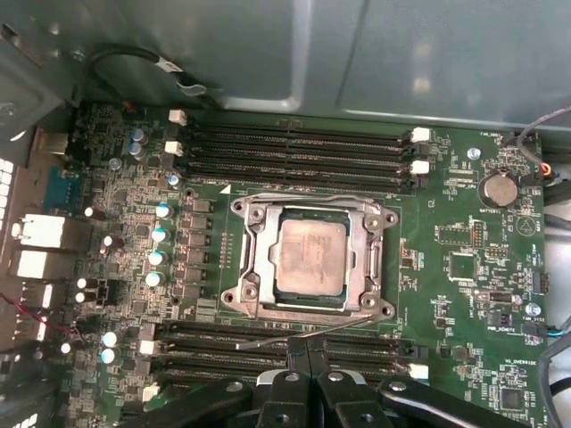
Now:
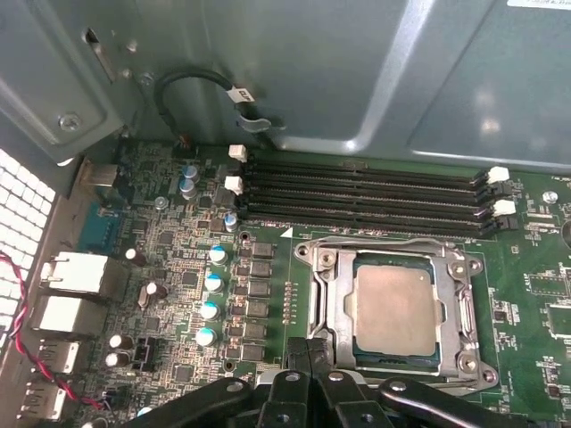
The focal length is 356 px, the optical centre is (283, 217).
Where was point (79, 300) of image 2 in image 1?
[46, 254]
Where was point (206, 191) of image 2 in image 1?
[155, 151]
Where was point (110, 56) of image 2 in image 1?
[33, 44]
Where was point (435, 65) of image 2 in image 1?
[337, 41]
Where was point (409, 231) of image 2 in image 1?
[335, 187]
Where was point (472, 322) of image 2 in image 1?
[379, 268]
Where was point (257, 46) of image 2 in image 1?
[170, 26]
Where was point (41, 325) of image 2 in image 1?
[18, 273]
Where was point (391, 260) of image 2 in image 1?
[314, 214]
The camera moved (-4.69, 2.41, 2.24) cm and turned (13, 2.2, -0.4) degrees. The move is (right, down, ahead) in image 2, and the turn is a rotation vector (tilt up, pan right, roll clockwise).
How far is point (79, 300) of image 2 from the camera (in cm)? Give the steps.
Match in image 1: (46, 254)
Lens distortion: small
With the camera's turn undone = (46, 254) rotated by (-13, -2.2, 0.4) degrees = (12, 340)
Shift in x = 12 - 79 = -67 px
Pixels from centre = 12 - 283 = -271 px
Depth = (focal length × move right - pixels from centre × move ahead) / shift = (356 × (-4.69) - (-271) × 2.24) / (-67) = (-1669.64 - (-607.04)) / (-67) = -1062.6 / (-67) = 15.9 cm
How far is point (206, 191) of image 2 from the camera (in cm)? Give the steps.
Match in image 1: (155, 151)
Lens distortion: small
With the camera's turn undone = (155, 151) rotated by (-13, -2.2, 0.4) degrees = (142, 231)
Shift in x = 142 - 206 = -64 px
Pixels from centre = 142 - 283 = -141 px
Depth = (focal length × move right - pixels from centre × move ahead) / shift = (356 × (-4.69) - (-141) × 2.24) / (-64) = (-1669.64 - (-315.84)) / (-64) = -1353.8 / (-64) = 21.2 cm
